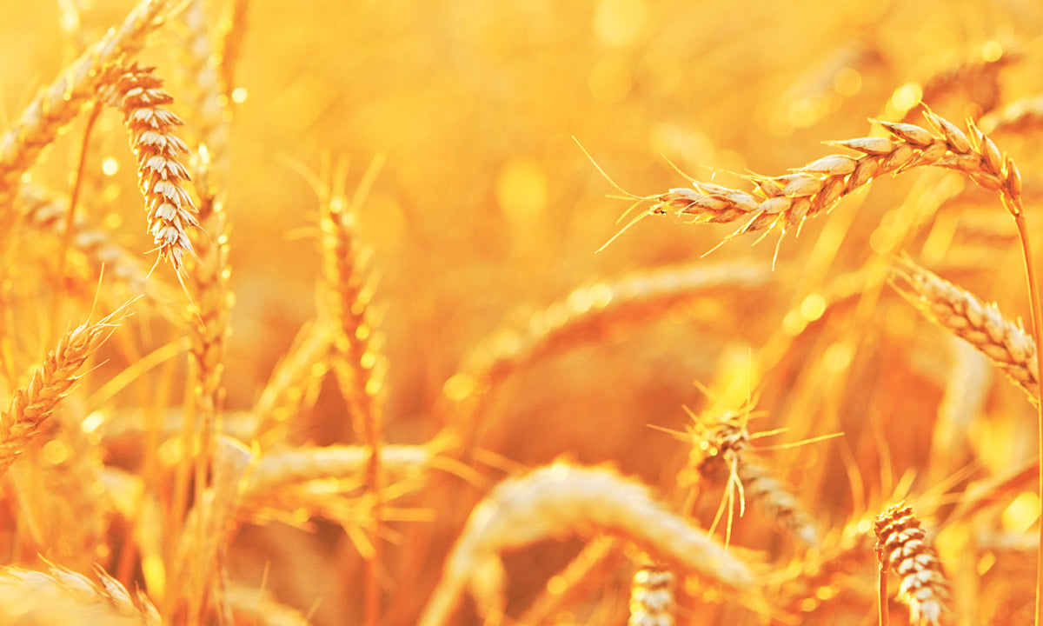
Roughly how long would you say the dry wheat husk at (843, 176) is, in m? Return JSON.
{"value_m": 0.090}

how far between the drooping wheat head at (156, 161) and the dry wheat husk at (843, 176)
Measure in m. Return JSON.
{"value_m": 0.172}

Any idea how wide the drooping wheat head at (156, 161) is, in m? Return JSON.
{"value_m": 0.013}

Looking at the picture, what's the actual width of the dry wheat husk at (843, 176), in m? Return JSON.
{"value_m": 0.013}

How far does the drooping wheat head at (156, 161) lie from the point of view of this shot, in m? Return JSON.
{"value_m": 0.281}

